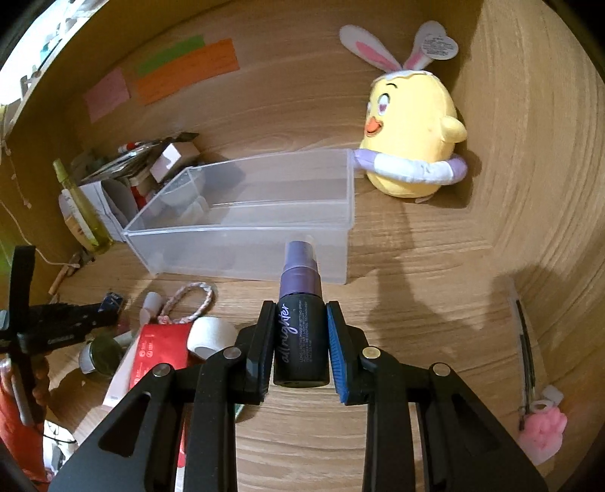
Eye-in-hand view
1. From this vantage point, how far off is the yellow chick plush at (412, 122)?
0.205 meters
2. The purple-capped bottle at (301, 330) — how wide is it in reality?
0.023 meters
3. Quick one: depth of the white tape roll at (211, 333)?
0.159 meters
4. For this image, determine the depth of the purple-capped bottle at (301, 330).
0.099 meters
